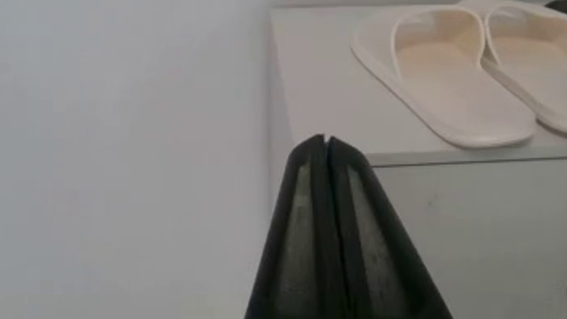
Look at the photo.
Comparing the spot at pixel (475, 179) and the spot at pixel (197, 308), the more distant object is the spot at pixel (197, 308).
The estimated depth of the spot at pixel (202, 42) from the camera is 57.1 cm.
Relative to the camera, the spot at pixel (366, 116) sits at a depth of 35.5 cm.
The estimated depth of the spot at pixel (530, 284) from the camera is 42.2 cm.
